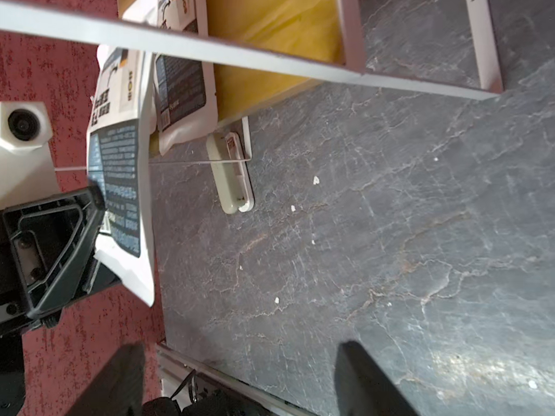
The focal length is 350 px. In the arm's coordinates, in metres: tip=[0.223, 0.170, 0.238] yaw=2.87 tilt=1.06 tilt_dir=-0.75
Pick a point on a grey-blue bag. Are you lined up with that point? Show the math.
Grey-blue bag: at (118, 160)
Where the gripper would land, going straight down: (547, 244)
Offset right in the picture ~ -0.084 m
Offset up in the picture ~ 0.048 m
Picture right, in the arm's axes = (cos(yaw), sin(yaw)) = (cos(2.87), sin(2.87)) = (-0.963, 0.268)
Picture up, in the arm's axes = (-sin(yaw), cos(yaw)) = (-0.268, -0.963)
Move = offset right * picture right + offset up * picture up = -0.084 * (-0.963, 0.268) + 0.048 * (-0.268, -0.963) = (0.068, -0.069) m
New position = tip + move = (0.223, 0.170) + (0.068, -0.069) = (0.291, 0.101) m
Distance to move = sqrt(0.068**2 + (-0.069)**2) = 0.097 m
Lined up (within 0.02 m)? 0.097 >= 0.02, so no
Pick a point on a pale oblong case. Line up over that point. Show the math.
Pale oblong case: at (229, 171)
Where the gripper would land, going straight down: (547, 244)
Offset right in the picture ~ -0.317 m
Offset up in the picture ~ 0.023 m
Picture right, in the arm's axes = (cos(yaw), sin(yaw)) = (cos(2.87), sin(2.87)) = (-0.963, 0.268)
Picture up, in the arm's axes = (-sin(yaw), cos(yaw)) = (-0.268, -0.963)
Move = offset right * picture right + offset up * picture up = -0.317 * (-0.963, 0.268) + 0.023 * (-0.268, -0.963) = (0.299, -0.107) m
New position = tip + move = (0.223, 0.170) + (0.299, -0.107) = (0.522, 0.063) m
Distance to move = sqrt(0.299**2 + (-0.107)**2) = 0.318 m
Already lined up (within 0.02 m)? 0.318 >= 0.02, so no
